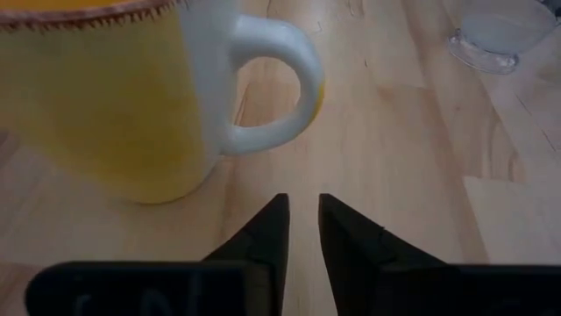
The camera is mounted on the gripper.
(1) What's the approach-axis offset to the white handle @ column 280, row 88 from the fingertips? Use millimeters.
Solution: Still 115 millimeters.
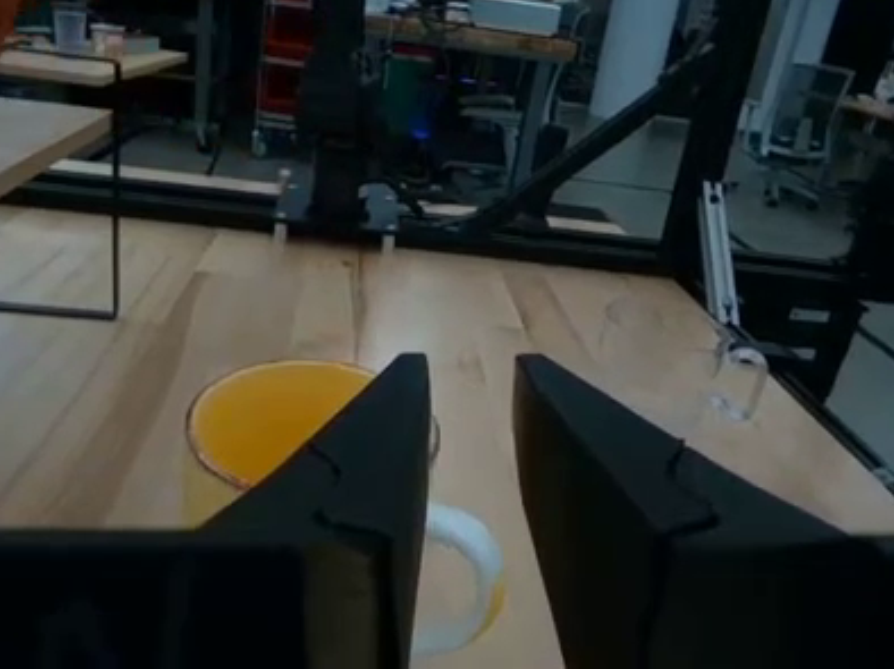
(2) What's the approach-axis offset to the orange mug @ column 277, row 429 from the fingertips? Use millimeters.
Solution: Still 153 millimeters.
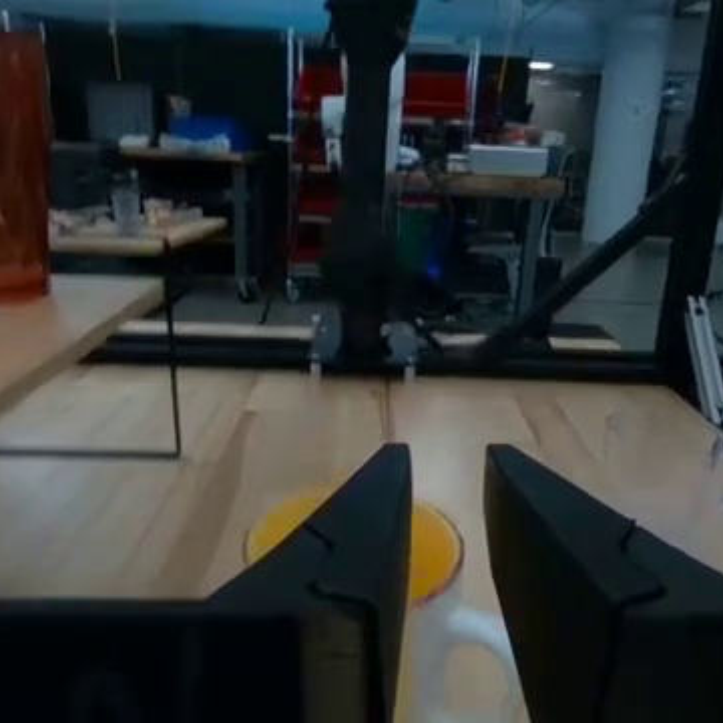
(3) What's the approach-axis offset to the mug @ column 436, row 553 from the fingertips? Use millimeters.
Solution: Still 127 millimeters.
